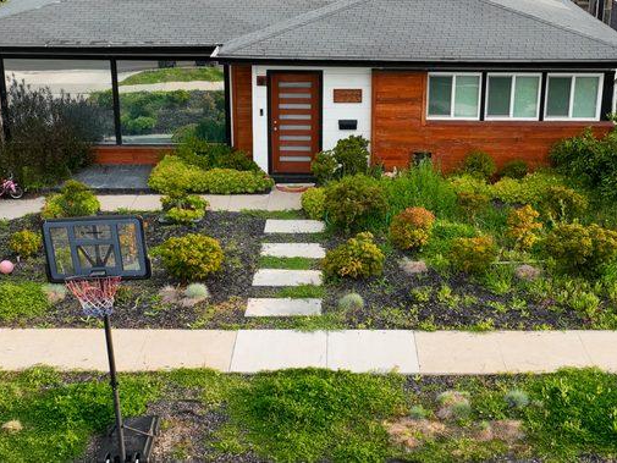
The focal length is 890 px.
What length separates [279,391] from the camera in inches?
367

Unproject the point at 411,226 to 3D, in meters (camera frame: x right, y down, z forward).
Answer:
(1.54, -0.07, 13.28)

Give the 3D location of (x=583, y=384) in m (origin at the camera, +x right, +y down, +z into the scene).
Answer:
(2.96, 1.64, 9.56)

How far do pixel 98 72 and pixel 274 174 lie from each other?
4.23 metres

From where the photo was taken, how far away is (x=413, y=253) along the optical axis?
13.2m

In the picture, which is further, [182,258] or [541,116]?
[541,116]

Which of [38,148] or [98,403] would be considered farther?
[38,148]

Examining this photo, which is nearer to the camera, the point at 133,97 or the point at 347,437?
the point at 347,437

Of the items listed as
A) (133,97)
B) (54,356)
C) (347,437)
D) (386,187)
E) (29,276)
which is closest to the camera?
(347,437)

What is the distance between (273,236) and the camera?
14.4 m

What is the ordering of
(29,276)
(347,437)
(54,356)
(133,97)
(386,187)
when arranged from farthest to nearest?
1. (133,97)
2. (386,187)
3. (29,276)
4. (54,356)
5. (347,437)

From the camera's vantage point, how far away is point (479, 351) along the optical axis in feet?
34.2

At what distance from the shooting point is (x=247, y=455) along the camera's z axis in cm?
851

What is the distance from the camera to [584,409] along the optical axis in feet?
29.6

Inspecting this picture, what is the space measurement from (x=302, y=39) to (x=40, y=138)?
5384 mm

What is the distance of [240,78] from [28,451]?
34.9 ft

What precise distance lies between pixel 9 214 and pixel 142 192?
8.15 feet

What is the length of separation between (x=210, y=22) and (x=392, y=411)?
1149 centimetres

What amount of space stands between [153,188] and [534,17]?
8163 millimetres

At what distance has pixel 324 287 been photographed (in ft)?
40.2

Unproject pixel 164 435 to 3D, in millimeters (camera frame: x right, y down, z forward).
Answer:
(-1434, 2029, 8804)

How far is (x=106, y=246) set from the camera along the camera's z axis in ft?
25.3

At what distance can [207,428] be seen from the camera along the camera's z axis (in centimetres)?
892
